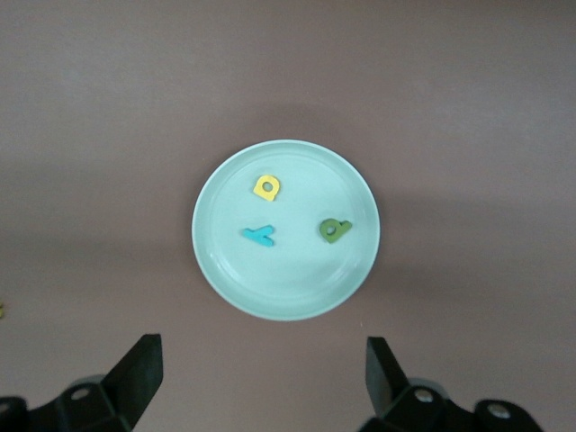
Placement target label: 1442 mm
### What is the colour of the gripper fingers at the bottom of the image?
Black

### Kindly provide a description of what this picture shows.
A round plate holding three small letter-shaped pieces rests on a plain surface, with two dark gripper fingers visible at the lower edge of the view.

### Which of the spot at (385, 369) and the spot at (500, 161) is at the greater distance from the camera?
spot at (500, 161)

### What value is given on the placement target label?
1442 mm

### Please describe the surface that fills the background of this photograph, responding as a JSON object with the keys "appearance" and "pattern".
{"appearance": "smooth, brownish-grey", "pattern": "plain"}

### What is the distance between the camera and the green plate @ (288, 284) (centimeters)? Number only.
40

